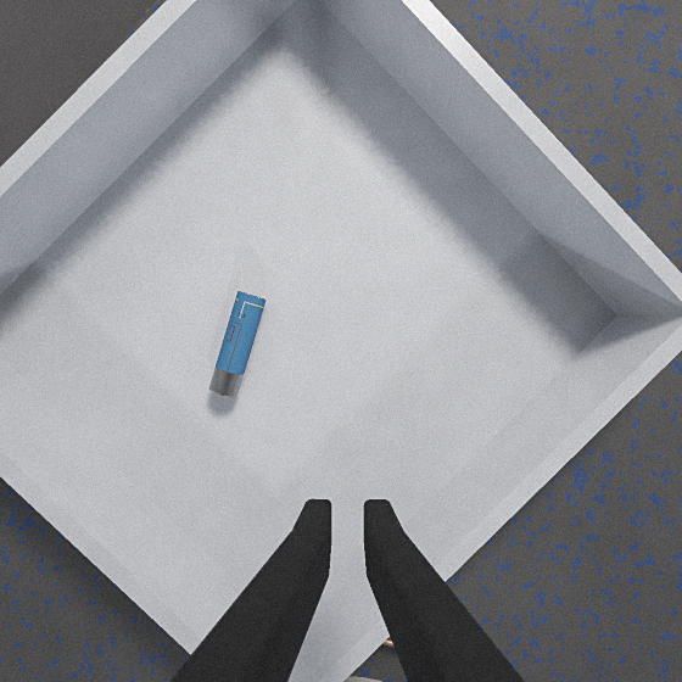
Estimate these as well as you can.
### At what distance from the camera does the tray @ (372,326) appear (inches)?
8.7

### Could you estimate how far the battery @ (236,345) is from the camera (inches)?
8.1

### How far does the camera sit from the spot at pixel (597,390) (inches)?
7.4

